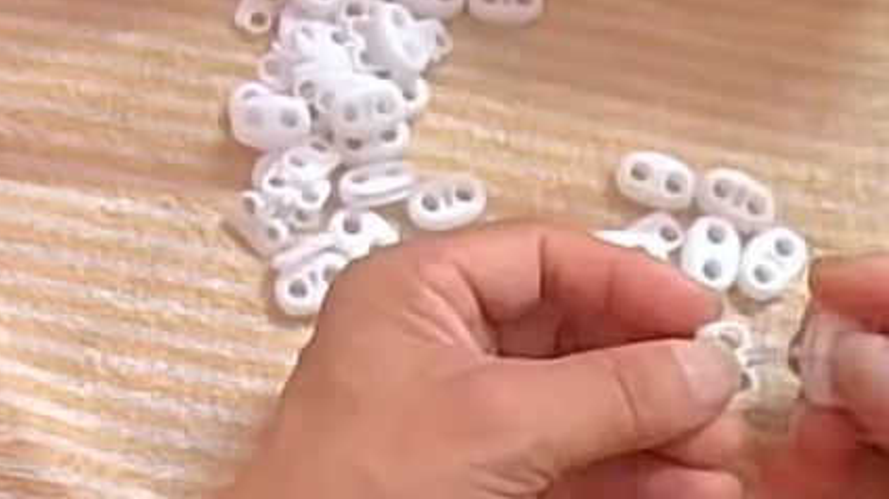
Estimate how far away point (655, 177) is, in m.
0.350
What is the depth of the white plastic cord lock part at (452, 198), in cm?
34.9
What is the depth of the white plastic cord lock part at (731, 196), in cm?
35.0
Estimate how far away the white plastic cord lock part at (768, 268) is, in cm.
34.5
